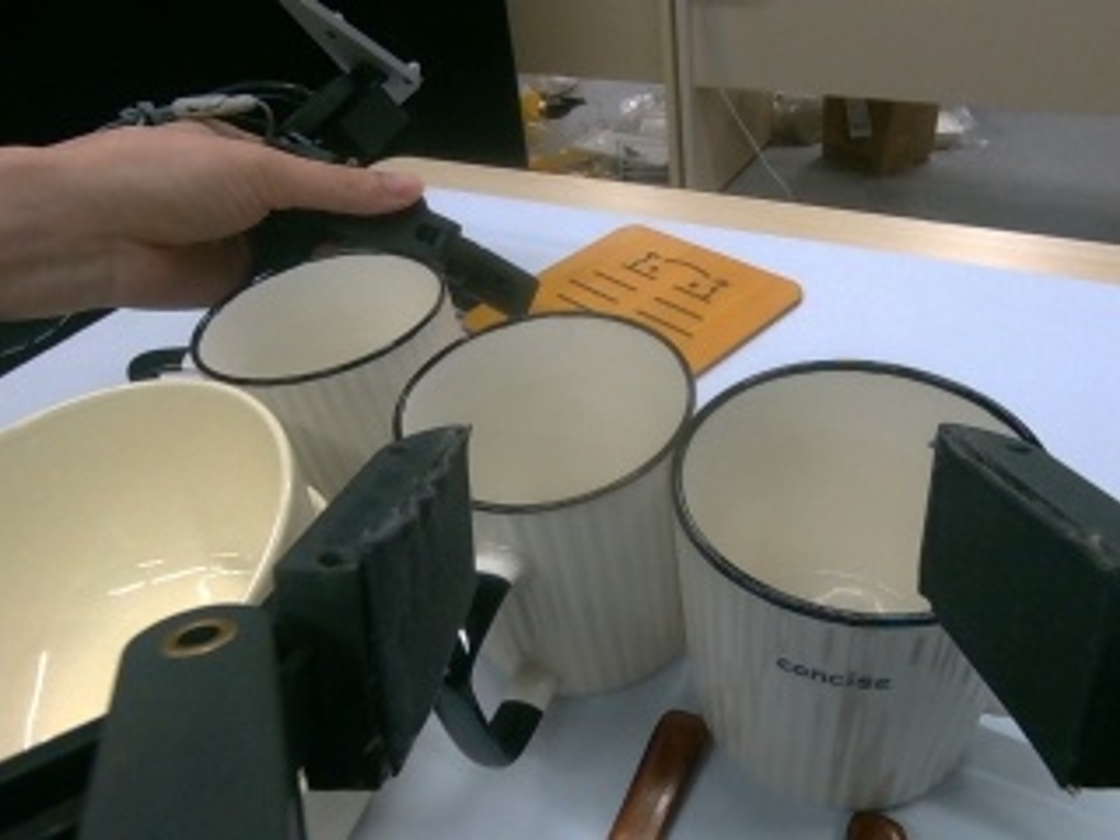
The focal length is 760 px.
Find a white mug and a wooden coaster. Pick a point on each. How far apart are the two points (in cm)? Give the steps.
White mug: pixel (565, 386), depth ≈ 26.3 cm
Wooden coaster: pixel (649, 278), depth ≈ 43.8 cm
Gap across the image ≈ 7.8 cm
Depth gap = 43.8 - 26.3 = 17.5 cm
Total distance = √(gap across the image² + depth gap²) = √(7.8² + 17.5²) = 19.2 cm
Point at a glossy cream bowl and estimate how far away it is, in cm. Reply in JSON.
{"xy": [117, 516], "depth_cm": 21.9}
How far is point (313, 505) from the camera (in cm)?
19.7
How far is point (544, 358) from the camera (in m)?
0.256
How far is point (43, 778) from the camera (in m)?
0.056
